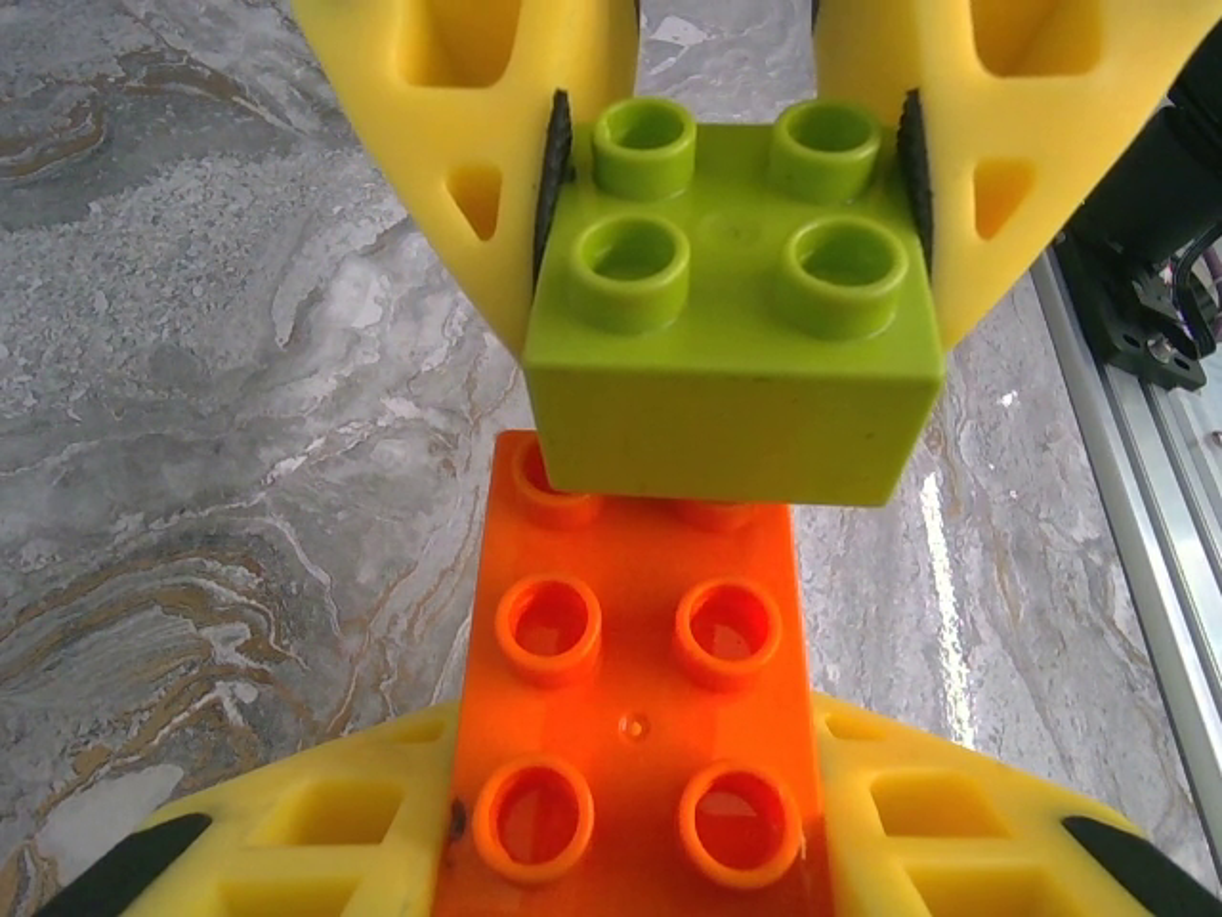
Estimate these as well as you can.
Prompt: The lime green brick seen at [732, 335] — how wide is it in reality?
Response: 3.0cm

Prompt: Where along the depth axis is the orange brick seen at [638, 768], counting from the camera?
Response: 6.3cm

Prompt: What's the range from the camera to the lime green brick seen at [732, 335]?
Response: 5.6cm

